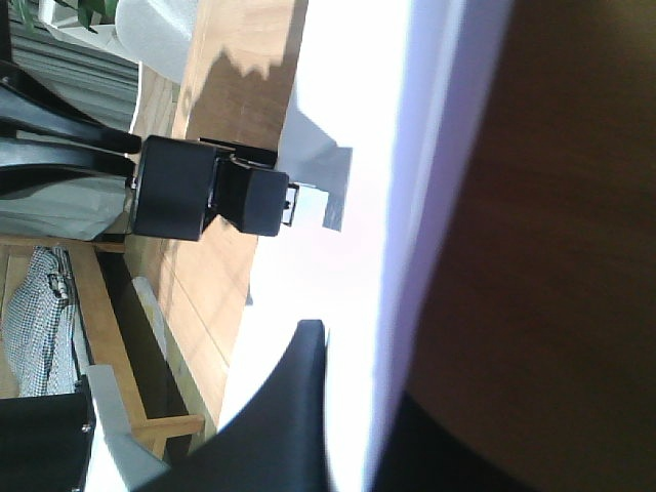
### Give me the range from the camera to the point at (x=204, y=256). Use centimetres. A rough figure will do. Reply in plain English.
From where the picture was taken, the point at (x=204, y=256) is about 34 centimetres away.

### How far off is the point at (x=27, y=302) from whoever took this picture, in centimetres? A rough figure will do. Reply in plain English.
Measured from the camera, the point at (x=27, y=302) is 213 centimetres away.

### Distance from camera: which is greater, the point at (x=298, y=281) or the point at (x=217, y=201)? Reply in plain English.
Of the point at (x=298, y=281) and the point at (x=217, y=201), the one with the larger depth is the point at (x=298, y=281).

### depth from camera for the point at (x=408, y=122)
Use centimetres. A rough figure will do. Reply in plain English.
The distance between the lens and the point at (x=408, y=122) is 18 centimetres.

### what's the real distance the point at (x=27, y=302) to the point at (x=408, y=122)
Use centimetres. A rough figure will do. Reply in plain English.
The real-world distance between the point at (x=27, y=302) and the point at (x=408, y=122) is approximately 236 centimetres.

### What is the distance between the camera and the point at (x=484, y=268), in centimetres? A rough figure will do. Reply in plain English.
The scene depth at the point at (x=484, y=268) is 14 centimetres.

